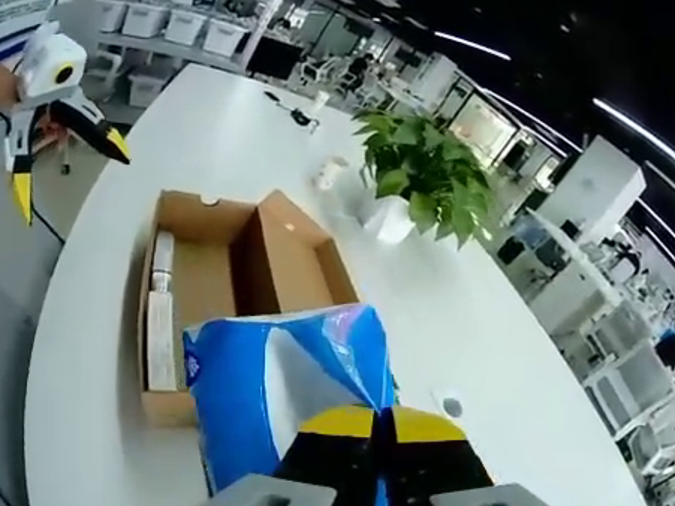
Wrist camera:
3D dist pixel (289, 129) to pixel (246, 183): 49 cm
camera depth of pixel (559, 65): 309 cm
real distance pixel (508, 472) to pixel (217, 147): 93 cm
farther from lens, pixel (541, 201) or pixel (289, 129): pixel (541, 201)
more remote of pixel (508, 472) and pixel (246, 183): pixel (246, 183)
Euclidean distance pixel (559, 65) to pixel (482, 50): 186 cm
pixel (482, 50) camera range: 453 cm
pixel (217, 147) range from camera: 74 cm
